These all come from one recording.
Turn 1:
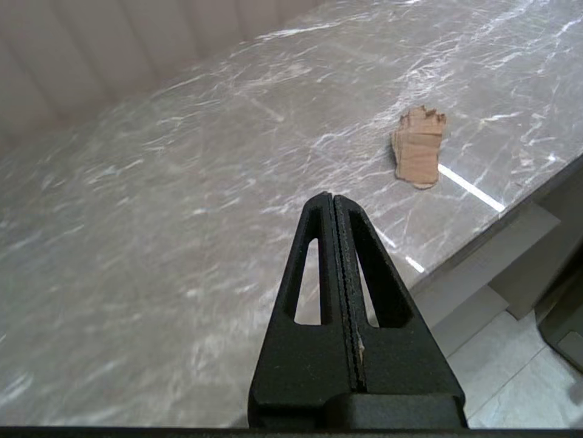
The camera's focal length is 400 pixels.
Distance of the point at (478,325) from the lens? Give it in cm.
The camera is 112.0 cm from the point at (478,325).
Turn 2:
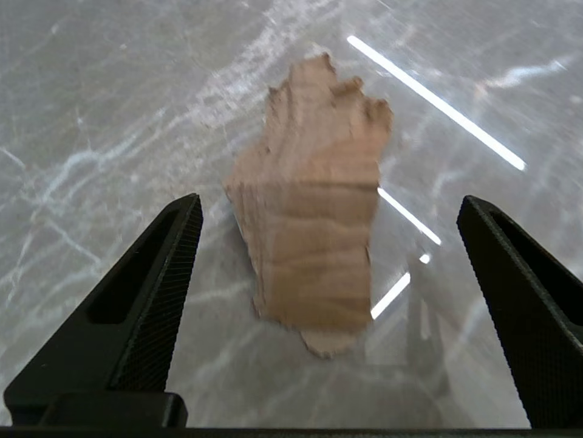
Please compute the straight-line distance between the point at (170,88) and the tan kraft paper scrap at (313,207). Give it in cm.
They're about 9.7 cm apart.
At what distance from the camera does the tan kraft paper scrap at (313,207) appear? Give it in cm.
About 13.6 cm from the camera.
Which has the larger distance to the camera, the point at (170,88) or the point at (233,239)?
My answer is the point at (170,88).
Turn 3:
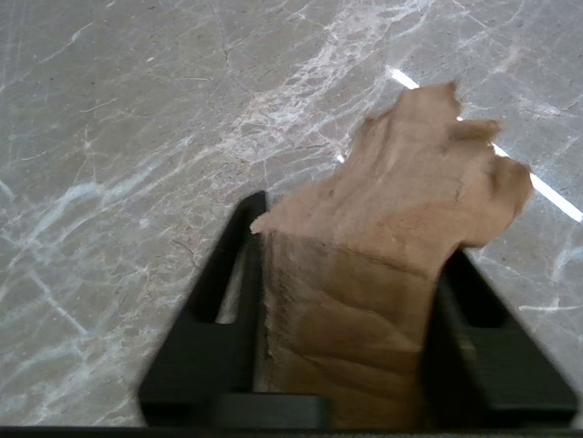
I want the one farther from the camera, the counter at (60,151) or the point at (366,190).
It's the counter at (60,151).
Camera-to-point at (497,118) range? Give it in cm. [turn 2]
It's roughly 16.6 cm from the lens.
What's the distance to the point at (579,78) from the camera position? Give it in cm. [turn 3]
I'd estimate 13.3 cm.
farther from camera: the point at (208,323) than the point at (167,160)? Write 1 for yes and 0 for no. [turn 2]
0
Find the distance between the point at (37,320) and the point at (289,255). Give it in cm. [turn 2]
That's roughly 10.1 cm.
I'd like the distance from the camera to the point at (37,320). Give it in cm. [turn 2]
It's 15.0 cm away.
